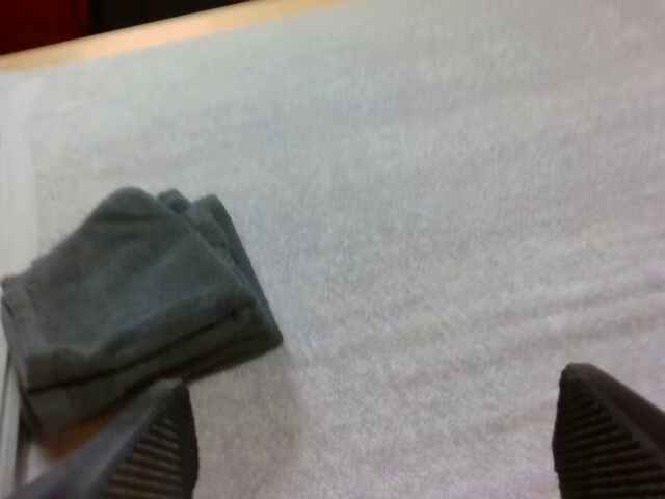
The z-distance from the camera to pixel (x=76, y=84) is 700 millimeters.
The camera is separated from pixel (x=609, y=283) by 456 millimeters.
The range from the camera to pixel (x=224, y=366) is 434 millimeters.
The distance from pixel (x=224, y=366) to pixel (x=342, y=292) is 102 millimeters.
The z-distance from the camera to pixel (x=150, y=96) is 672 millimeters.
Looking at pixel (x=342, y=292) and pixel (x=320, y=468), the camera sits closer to pixel (x=320, y=468).
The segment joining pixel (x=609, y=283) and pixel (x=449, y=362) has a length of 133 millimeters.
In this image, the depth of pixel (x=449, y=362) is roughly 428 millimeters.
